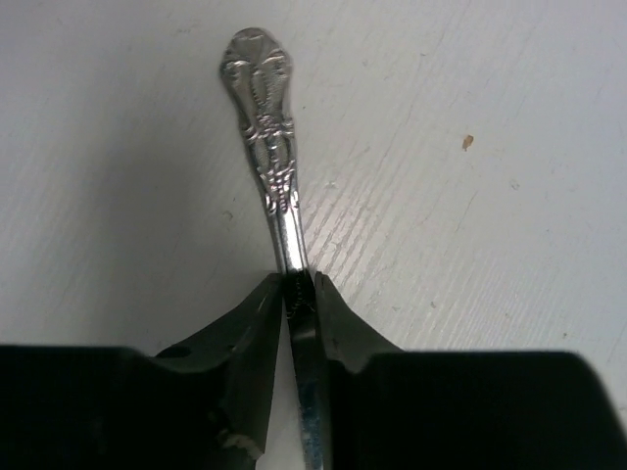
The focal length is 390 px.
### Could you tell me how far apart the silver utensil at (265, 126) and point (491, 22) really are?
10.5 cm.

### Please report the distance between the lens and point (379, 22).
15.0 cm.

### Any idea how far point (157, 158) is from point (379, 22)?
10.1 cm.

